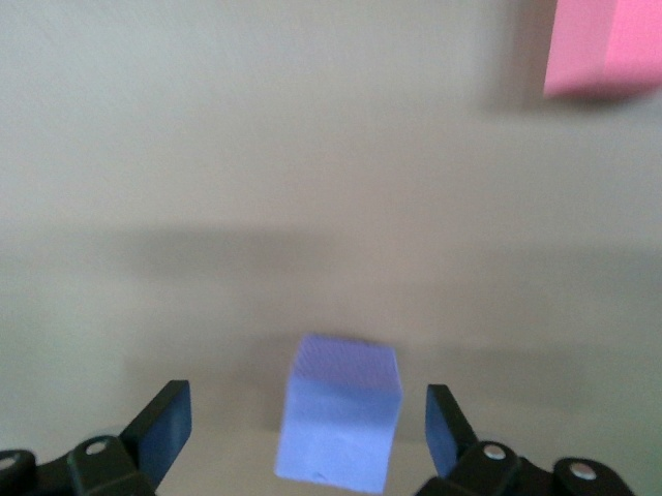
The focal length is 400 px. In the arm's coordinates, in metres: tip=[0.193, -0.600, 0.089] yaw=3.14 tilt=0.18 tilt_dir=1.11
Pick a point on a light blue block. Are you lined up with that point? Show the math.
Light blue block: at (343, 400)
Going straight down, the gripper lands at: (329, 312)
Offset right in the picture ≈ 0.012 m
Offset up in the picture ≈ -0.022 m
Picture right, in the arm's axes = (cos(yaw), sin(yaw)) = (cos(3.14), sin(3.14)) = (-1.000, 0.002)
Picture up, in the arm's axes = (-sin(yaw), cos(yaw)) = (-0.002, -1.000)
Move = offset right · picture right + offset up · picture up = 0.012 · (-1.000, 0.002) + (-0.022) · (-0.002, -1.000) = (-0.012, 0.022) m
Goal = tip + move = (0.193, -0.600) + (-0.012, 0.022) = (0.181, -0.578) m
Length of the move = √((-0.012)² + 0.022²) = 0.025 m
Lined up (within 0.02 m)? 0.025 ≥ 0.02, so no
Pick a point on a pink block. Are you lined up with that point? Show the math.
Pink block: at (605, 51)
Going straight down, the gripper lands at: (329, 312)
Offset right in the picture ≈ 0.118 m
Offset up in the picture ≈ 0.136 m
Picture right, in the arm's axes = (cos(yaw), sin(yaw)) = (cos(3.14), sin(3.14)) = (-1.000, 0.002)
Picture up, in the arm's axes = (-sin(yaw), cos(yaw)) = (-0.002, -1.000)
Move = offset right · picture right + offset up · picture up = 0.118 · (-1.000, 0.002) + 0.136 · (-0.002, -1.000) = (-0.118, -0.136) m
Goal = tip + move = (0.193, -0.600) + (-0.118, -0.136) = (0.075, -0.736) m
Length of the move = √((-0.118)² + (-0.136)²) = 0.180 m
Lined up (within 0.02 m)? 0.180 ≥ 0.02, so no
